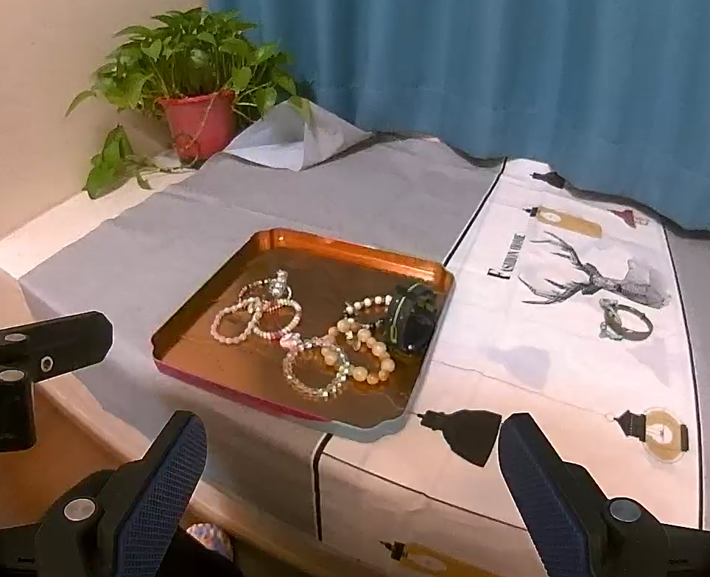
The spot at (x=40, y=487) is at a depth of 77.7 cm.
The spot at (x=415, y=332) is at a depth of 41.0 cm.
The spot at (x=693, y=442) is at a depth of 31.7 cm.
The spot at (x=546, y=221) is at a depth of 65.0 cm.
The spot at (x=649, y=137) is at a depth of 61.1 cm.
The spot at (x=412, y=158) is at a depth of 84.0 cm.
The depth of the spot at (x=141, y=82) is 60.6 cm.
